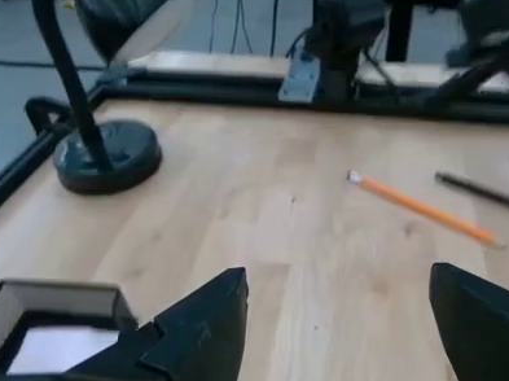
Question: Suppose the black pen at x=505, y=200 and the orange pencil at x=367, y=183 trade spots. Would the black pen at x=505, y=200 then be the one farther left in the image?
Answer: yes

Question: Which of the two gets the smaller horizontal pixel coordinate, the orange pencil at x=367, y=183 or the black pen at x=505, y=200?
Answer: the orange pencil

